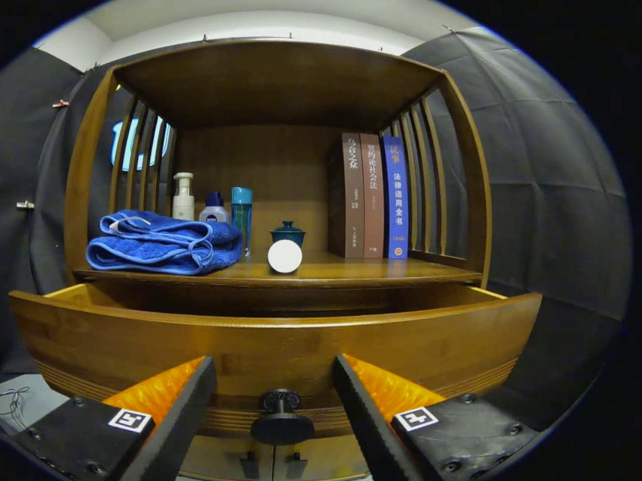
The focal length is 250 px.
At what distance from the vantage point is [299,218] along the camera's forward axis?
1.909 ft

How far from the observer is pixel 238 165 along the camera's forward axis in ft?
1.803

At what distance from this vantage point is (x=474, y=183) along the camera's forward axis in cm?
28.6

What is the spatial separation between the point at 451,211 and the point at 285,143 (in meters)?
0.648

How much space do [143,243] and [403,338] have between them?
27.3cm

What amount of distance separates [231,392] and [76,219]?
29.4cm

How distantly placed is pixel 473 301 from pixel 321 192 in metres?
0.436

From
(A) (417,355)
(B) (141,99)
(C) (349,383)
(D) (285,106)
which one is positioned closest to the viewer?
(C) (349,383)

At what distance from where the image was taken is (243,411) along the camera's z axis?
0.420 ft

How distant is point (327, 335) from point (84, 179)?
1.146 ft

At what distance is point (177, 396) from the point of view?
0.241 feet

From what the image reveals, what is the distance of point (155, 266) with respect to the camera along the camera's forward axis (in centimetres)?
21.8

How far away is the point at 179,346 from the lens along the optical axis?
123 millimetres

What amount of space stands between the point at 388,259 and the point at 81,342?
1.461ft

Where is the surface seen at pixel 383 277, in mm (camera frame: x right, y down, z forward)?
(67, 44, 258)

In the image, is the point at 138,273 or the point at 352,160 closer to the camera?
the point at 138,273

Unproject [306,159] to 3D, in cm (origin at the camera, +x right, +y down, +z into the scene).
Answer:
(-2.8, -22.9, 58.2)

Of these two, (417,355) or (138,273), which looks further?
(138,273)

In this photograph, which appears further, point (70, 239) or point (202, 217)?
point (202, 217)

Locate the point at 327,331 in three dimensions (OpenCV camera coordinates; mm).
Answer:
(5, 63, 142)

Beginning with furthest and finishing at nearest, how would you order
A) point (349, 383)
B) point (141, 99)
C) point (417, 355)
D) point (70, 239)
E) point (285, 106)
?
point (285, 106) → point (141, 99) → point (70, 239) → point (417, 355) → point (349, 383)

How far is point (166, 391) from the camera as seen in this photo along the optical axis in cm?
7.7

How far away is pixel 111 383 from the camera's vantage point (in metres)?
0.107
